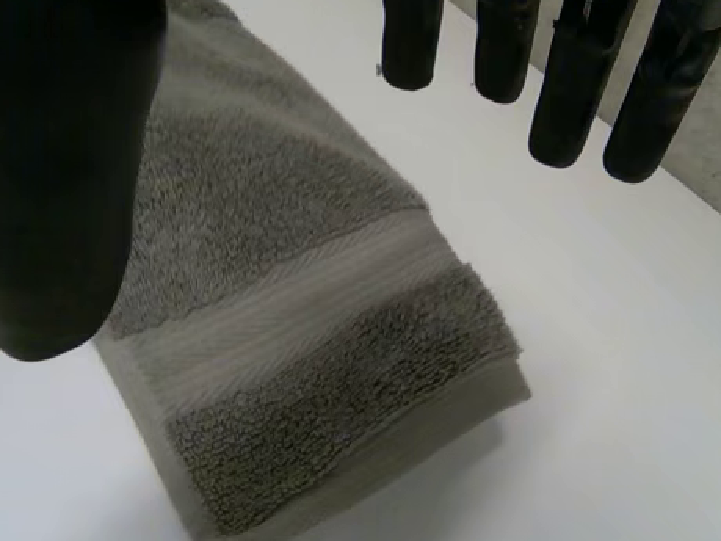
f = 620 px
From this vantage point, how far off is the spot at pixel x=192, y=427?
33.7 cm
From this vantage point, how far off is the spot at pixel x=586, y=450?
39.2 cm
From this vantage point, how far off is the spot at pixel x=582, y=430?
40.0 cm
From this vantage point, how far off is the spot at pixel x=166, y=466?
33.1 cm
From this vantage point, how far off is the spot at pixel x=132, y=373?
35.5 cm
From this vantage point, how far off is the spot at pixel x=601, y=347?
44.6 cm
